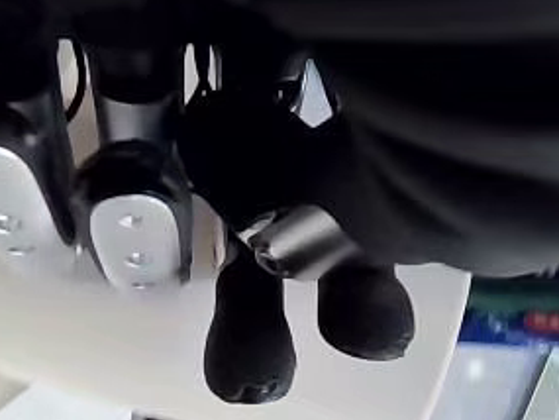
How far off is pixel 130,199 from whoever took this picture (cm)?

9.6 cm

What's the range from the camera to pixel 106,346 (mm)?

150 mm

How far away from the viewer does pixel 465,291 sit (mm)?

142 mm

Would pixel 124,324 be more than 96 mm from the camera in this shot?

yes

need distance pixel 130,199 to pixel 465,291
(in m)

0.084 m

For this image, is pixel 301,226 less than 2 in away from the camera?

no

